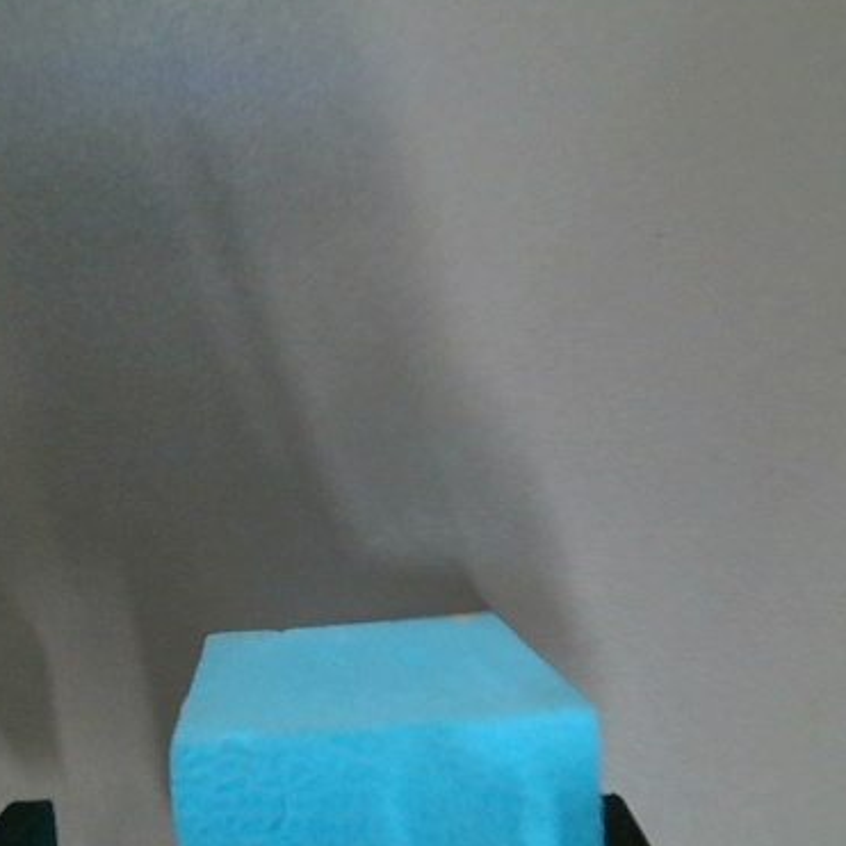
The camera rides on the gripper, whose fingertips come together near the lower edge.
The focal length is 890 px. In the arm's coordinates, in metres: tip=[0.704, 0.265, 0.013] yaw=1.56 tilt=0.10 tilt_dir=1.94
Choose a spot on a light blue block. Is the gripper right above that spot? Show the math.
Light blue block: pixel (386, 828)
Going straight down, the gripper lands at: (319, 808)
Error right in the picture ~ 0.007 m
Error up in the picture ~ 0.018 m (as if seen from straight overhead; perspective puts the point's pixel below the landing spot)
Picture right, in the arm's axes = (cos(yaw), sin(yaw)) = (cos(1.56), sin(1.56)) = (0.011, 1.000)
Picture up, in the arm's axes = (-sin(yaw), cos(yaw)) = (-1.000, 0.011)
Move = error right * picture right + error up * picture up = 0.007 * (0.011, 1.000) + 0.018 * (-1.000, 0.011) = (-0.018, 0.007) m
New position = tip + move = (0.704, 0.265) + (-0.018, 0.007) = (0.686, 0.272) m
Length of the move = sqrt((-0.018)**2 + 0.007**2) = 0.019 m
Lined up (within 0.02 m)? 0.019 < 0.02, so yes
